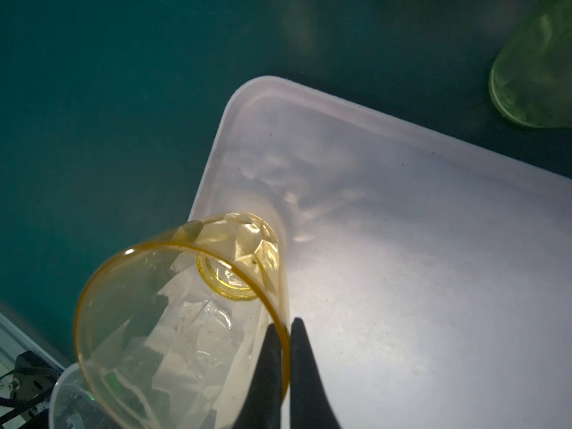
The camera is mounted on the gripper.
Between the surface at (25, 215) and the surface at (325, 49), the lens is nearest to the surface at (325, 49).
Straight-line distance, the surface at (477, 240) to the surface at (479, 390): 8.8 centimeters.
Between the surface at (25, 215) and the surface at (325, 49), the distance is 37.2 centimeters.
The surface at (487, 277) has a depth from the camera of 15.1 centimeters.
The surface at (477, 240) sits 15.0 centimeters from the camera.
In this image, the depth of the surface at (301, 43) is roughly 16.7 centimeters.
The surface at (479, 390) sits 16.0 centimeters from the camera.
